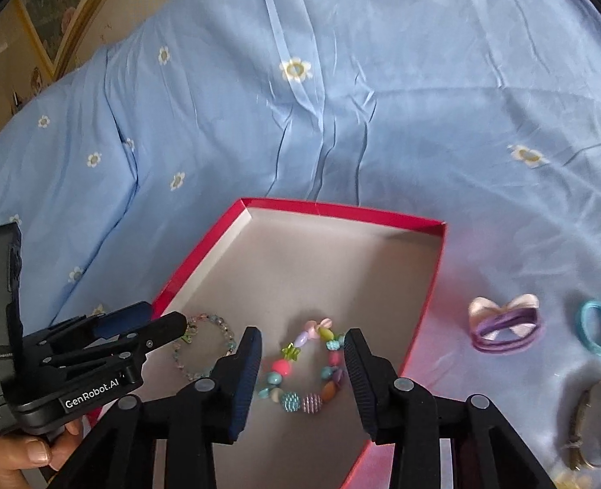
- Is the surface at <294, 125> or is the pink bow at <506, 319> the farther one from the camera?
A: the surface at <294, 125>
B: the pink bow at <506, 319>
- A: the surface at <294, 125>
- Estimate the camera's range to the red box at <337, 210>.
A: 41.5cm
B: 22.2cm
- B: 22.2cm
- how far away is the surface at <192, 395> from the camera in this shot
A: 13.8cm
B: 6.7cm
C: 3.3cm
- B: 6.7cm
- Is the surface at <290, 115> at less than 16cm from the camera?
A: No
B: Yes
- A: No
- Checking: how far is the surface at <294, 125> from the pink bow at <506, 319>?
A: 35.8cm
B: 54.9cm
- A: 35.8cm
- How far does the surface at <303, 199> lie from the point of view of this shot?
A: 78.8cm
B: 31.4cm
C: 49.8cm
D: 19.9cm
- B: 31.4cm
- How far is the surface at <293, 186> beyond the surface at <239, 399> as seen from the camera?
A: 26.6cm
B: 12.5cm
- A: 26.6cm
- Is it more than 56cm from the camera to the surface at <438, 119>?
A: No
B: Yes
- A: No
